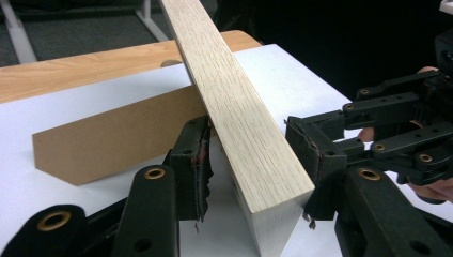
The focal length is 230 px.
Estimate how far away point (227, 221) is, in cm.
24.3
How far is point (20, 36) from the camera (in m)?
1.22
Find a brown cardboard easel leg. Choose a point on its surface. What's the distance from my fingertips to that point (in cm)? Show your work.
Where the fingertips would meet: pixel (246, 144), depth ≈ 11.4 cm
Brown cardboard easel leg: pixel (90, 148), depth ≈ 23.1 cm
Forward = object depth - fingertip depth = 23.1 - 11.4 = 11.7 cm
Right of the fingertips ≈ -14.6 cm
Down from the fingertips ≈ 1.2 cm
Total distance = √(forward² + right² + down²) = √(11.7² + (-14.6)² + 1.2²) = 18.7 cm
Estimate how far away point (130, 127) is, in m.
0.23
